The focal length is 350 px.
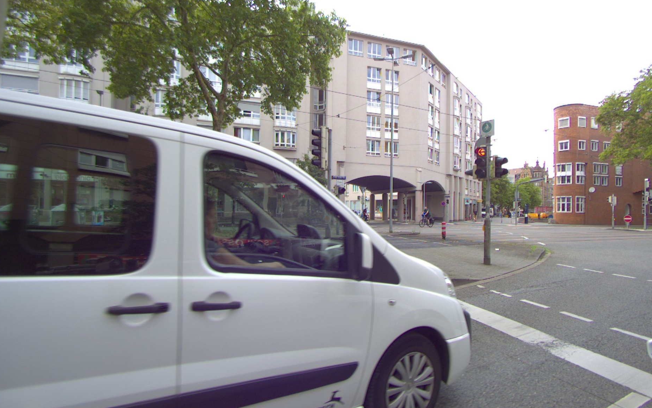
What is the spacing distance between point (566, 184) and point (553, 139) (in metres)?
7.09

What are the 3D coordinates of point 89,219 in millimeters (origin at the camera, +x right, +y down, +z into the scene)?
(-1037, 66, 1522)

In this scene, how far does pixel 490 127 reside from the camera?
30.1ft

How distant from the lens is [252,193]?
10.7 feet

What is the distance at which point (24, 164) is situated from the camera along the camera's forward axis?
133cm

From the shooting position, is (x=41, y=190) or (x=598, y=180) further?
(x=598, y=180)

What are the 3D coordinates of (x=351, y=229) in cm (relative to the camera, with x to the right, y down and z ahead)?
(15, 15, 202)

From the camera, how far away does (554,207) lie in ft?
176

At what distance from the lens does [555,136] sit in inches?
2105

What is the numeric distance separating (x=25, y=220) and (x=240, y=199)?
2.07 metres

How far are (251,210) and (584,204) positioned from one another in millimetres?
63558

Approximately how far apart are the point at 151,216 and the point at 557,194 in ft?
208

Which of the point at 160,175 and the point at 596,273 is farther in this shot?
the point at 596,273

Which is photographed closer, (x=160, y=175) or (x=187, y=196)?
(x=160, y=175)

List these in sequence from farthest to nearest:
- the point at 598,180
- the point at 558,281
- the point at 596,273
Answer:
the point at 598,180 → the point at 596,273 → the point at 558,281

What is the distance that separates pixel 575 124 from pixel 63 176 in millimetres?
64867

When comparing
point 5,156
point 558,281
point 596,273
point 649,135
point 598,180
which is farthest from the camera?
point 598,180

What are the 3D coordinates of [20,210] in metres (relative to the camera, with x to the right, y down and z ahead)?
(-1.14, 0.02, 1.30)

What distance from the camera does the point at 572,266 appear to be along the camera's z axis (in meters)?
8.65

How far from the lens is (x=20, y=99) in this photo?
1.27 metres

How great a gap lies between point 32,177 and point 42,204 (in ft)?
0.37

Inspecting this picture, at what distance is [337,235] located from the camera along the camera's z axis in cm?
203

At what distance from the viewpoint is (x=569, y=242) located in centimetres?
1394
